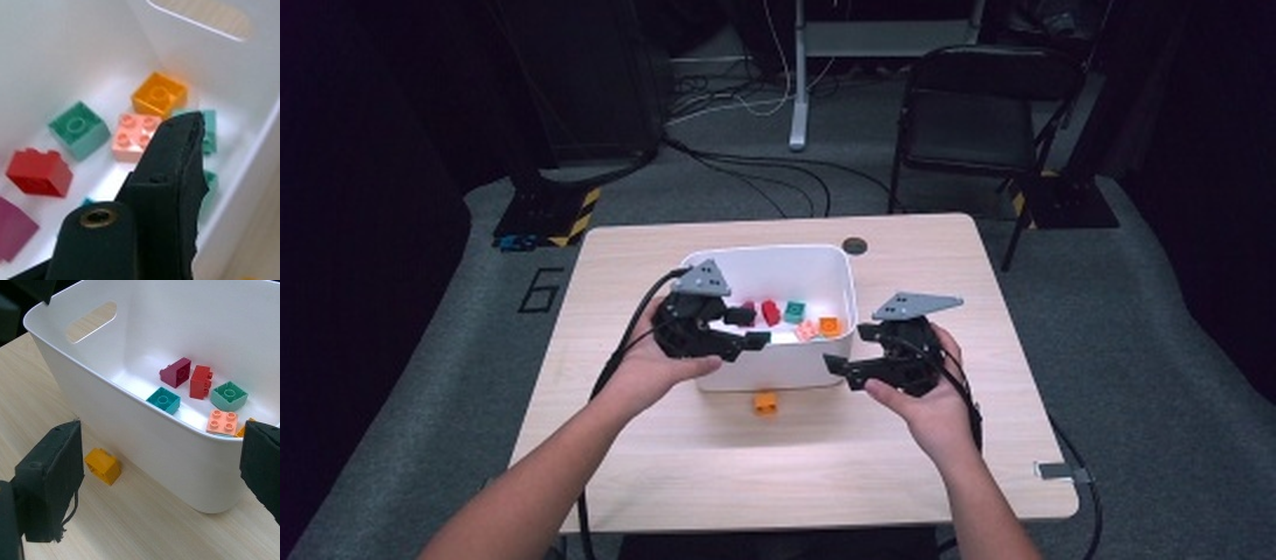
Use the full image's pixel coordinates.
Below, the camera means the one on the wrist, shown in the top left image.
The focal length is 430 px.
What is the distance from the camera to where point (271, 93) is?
285mm

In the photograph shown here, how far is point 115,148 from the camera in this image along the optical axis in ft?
1.054

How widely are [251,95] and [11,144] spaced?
17.4 centimetres

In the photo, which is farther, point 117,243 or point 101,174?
point 101,174

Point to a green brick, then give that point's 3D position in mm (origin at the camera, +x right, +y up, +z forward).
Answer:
(79, 128), at (-42, 8, 336)

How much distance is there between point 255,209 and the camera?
301 mm

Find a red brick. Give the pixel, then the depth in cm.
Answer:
(40, 170), 30.6 cm

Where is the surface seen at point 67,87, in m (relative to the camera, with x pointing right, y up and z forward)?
(-0.052, 0.040, 0.346)

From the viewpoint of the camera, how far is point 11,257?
1.006ft

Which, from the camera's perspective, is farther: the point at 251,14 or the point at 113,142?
the point at 113,142

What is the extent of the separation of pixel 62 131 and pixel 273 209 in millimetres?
167

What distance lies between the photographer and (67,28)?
12.47 inches

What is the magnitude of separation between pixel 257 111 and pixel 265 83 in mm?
34

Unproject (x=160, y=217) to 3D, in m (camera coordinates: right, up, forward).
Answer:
(0.004, -0.013, 0.075)

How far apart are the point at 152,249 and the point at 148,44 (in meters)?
0.279

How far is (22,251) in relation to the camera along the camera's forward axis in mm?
311

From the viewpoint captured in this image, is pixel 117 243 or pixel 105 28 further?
pixel 105 28

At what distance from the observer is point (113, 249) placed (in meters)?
0.065

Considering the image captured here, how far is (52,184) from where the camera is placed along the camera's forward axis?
1.016ft
